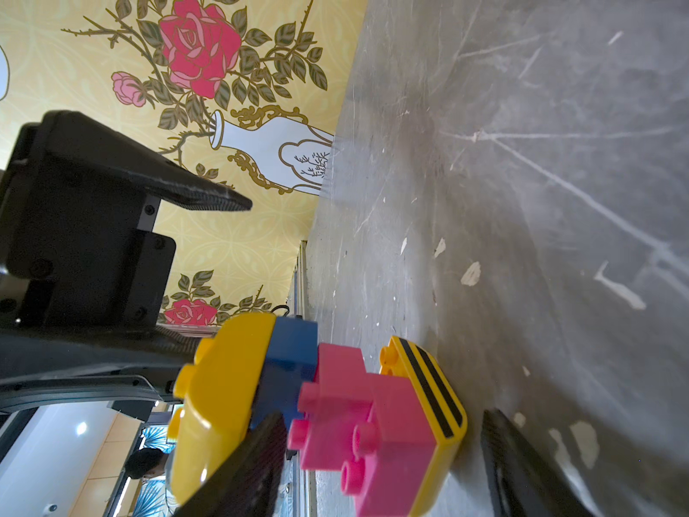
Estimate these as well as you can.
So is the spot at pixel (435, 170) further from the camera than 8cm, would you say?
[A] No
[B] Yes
B
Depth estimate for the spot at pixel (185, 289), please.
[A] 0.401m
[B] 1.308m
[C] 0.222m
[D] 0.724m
D
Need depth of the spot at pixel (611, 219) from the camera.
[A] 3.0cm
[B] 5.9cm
B
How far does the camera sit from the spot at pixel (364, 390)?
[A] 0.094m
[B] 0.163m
A
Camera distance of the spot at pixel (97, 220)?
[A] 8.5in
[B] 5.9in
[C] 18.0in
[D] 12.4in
B
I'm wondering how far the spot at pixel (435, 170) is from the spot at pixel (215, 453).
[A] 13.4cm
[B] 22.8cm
A
